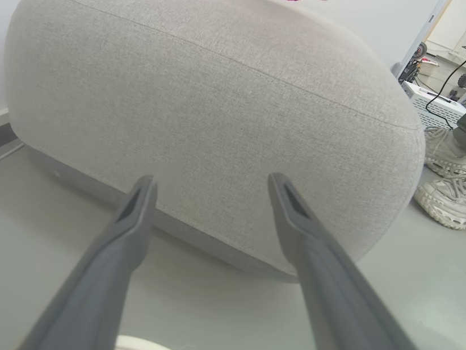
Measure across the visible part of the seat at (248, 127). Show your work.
Actual size ~ 52.6 cm
Endpoints: (15, 9), (406, 207)
Size in pixels = sqrt((406 - 15)**2 + (207 - 9)**2) = 438 px
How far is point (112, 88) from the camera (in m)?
0.32
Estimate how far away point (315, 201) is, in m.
0.30
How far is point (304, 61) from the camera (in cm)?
30.0
